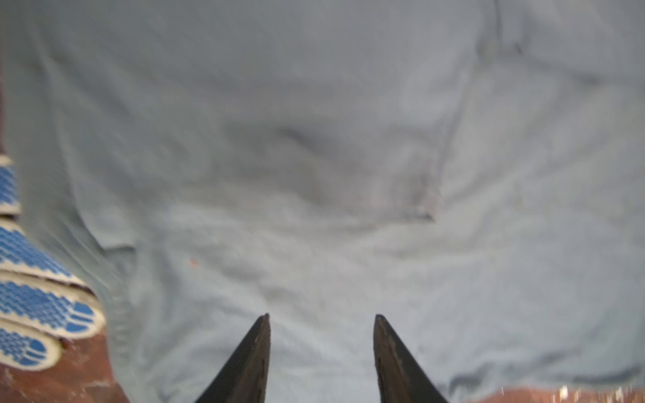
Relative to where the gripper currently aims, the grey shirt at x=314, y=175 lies 0.003 meters to the left and 0.036 meters up.
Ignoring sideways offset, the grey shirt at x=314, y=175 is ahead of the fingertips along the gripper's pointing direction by 0.075 meters.
